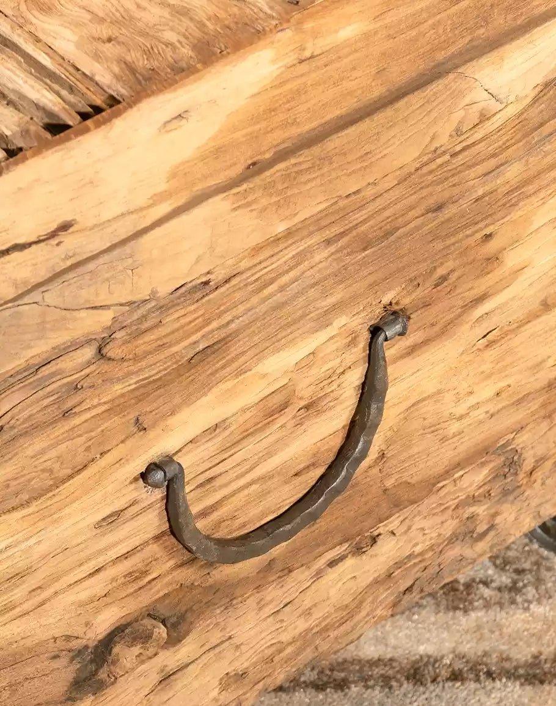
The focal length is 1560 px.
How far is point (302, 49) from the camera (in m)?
0.599
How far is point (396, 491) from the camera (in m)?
0.776
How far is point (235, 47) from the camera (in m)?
0.582
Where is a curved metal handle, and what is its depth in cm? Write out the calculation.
Pixel: (310, 499)
Endpoints: (189, 549), (407, 327)
Size in pixels = √((407 - 189)² + (549 - 327)²) = 311 px
Actual size ≈ 14.0 cm
Depth = focal length × actual size / size in pixels = 1560 × 14.0 / 311 = 70.2 cm
